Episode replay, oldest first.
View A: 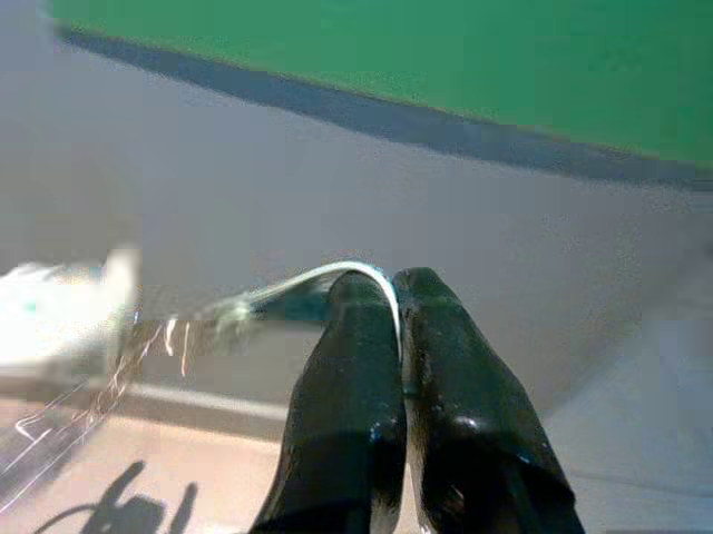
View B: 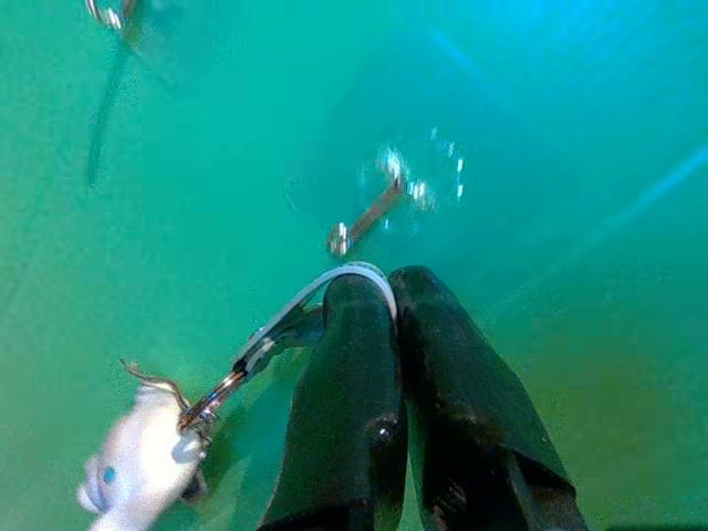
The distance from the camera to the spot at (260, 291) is 0.129 m.
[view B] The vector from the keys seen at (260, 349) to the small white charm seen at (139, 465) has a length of 0.050 m.
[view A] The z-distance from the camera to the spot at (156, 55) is 0.340 m.
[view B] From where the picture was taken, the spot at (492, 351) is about 0.071 m away.
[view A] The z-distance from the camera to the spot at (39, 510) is 0.687 m.
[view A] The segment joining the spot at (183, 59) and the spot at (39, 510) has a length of 0.723 m.
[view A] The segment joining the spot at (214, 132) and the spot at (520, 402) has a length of 0.372 m.
